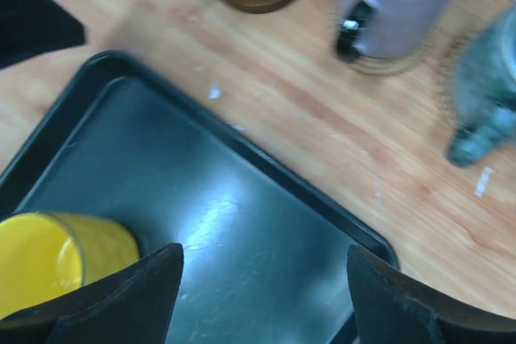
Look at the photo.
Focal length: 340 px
Measured from the fingertips, the yellow cup is 25.0cm away.
With respect to the gripper tips, the lateral displacement of the black tray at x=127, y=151 is 13.7cm to the left.
The remaining forward travel before the fingers are even with the black tray is 17.0cm.
